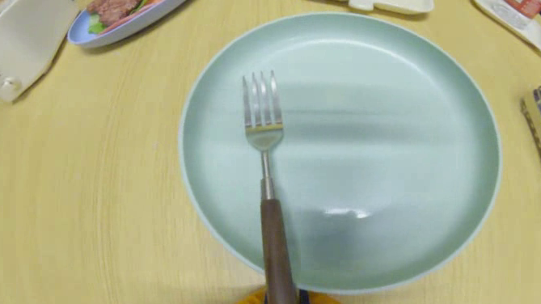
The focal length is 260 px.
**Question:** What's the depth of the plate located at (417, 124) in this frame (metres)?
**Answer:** 0.159m.

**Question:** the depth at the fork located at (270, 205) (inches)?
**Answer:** 5.0in.

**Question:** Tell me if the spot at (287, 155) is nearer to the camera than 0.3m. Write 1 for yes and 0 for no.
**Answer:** 1

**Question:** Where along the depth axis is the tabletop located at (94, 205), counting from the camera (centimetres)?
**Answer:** 17.5cm.

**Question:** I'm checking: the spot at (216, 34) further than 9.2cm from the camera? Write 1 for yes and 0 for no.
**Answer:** 1

